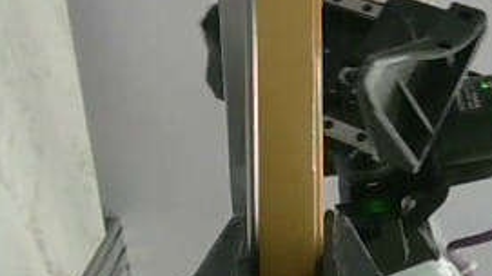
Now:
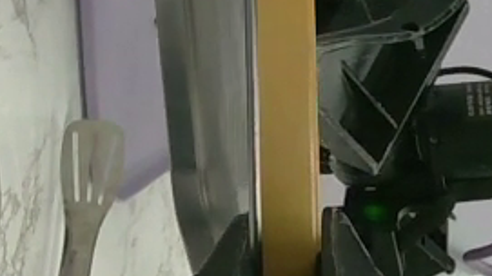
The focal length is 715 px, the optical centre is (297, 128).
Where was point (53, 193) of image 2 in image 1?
out of view
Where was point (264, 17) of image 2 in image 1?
moved
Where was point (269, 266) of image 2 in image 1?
on the gripper
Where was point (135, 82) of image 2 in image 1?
out of view
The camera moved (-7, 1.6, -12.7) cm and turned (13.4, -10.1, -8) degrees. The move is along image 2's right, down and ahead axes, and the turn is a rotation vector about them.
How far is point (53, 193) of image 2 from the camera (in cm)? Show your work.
Match in image 1: out of view, so can't triangulate
Depth: about 45.6 cm
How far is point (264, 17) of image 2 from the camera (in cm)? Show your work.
Match in image 1: it moved, so can't triangulate
Depth: about 10.8 cm
